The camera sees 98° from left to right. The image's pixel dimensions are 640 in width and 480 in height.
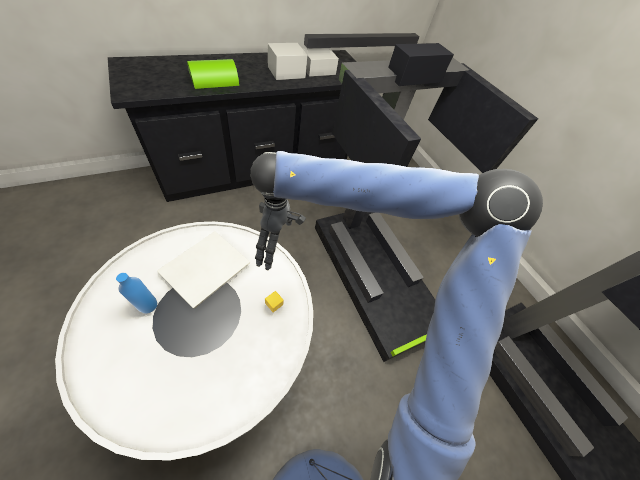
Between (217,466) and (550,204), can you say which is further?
(550,204)

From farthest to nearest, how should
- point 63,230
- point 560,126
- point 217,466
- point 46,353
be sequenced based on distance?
1. point 63,230
2. point 560,126
3. point 46,353
4. point 217,466

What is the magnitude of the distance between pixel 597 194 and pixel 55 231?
3.875 m

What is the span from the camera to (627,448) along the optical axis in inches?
66.94

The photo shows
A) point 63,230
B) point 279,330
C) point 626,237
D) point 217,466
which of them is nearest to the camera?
point 279,330

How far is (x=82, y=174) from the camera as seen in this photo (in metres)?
2.440

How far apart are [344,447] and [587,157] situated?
2417 mm

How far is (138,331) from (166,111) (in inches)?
56.22

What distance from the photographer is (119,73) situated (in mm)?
1816

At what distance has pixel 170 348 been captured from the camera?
44.04 inches

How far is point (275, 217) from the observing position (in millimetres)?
750

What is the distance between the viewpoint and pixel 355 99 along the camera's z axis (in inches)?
49.60

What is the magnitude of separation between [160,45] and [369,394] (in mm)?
2783

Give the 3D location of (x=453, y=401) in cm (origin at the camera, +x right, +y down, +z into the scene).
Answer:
(22.1, 26.7, 46.3)

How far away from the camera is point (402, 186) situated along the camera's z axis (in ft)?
1.553

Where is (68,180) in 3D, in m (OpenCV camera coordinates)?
(-2.156, -0.510, 2.403)

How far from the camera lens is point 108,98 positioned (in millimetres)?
2120

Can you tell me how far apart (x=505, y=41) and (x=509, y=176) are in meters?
2.507

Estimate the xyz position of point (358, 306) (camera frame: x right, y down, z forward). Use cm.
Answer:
(28.1, 48.6, 204.7)

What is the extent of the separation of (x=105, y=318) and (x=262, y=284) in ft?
2.107

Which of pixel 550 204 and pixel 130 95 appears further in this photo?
pixel 550 204

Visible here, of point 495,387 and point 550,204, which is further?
point 550,204

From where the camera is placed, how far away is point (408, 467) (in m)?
0.489
